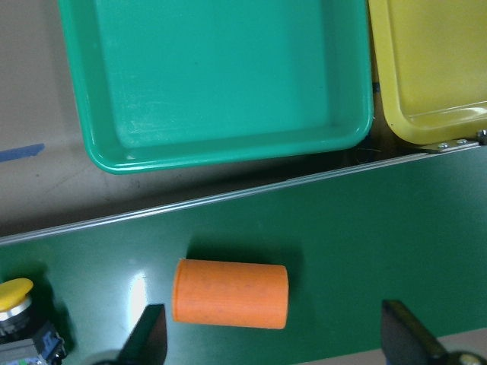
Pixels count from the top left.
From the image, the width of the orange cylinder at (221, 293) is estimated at 1.7 inches.
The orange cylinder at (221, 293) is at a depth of 9.9 inches.
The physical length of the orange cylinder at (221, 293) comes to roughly 3.2 inches.
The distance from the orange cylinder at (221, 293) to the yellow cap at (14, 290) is 6.0 inches.
